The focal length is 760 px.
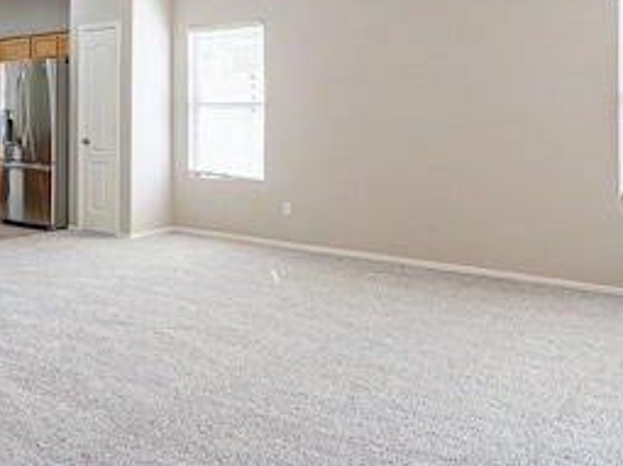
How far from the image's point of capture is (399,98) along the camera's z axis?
20.1 feet

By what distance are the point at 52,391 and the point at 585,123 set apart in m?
3.92

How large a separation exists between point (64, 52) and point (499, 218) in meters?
4.93

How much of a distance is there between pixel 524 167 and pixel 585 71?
0.76 meters

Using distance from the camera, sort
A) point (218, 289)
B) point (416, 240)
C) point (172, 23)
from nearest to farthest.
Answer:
point (218, 289) → point (416, 240) → point (172, 23)

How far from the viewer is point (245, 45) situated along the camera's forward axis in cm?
698

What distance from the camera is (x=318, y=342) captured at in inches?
164

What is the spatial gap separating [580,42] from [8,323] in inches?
162

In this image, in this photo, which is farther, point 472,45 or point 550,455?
point 472,45

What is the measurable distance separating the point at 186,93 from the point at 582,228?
3.75 meters

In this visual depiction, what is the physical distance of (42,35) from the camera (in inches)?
322

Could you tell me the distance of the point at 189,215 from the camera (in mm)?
7524

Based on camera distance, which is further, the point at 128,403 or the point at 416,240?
the point at 416,240

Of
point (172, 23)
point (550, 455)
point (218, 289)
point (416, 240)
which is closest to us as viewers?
point (550, 455)

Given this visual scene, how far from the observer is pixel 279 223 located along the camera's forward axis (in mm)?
6940

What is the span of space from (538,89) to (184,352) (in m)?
3.20

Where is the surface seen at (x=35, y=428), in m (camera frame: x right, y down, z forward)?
(-1.06, 0.74, 2.87)

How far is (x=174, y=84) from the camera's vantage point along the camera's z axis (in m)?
7.40

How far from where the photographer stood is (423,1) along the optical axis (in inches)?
232

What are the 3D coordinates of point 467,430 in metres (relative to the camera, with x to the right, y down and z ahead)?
(0.56, 0.73, 3.17)

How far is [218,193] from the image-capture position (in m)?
7.29

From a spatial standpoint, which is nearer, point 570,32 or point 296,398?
point 296,398

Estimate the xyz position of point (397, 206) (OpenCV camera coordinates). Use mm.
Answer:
(640, -237, 6259)
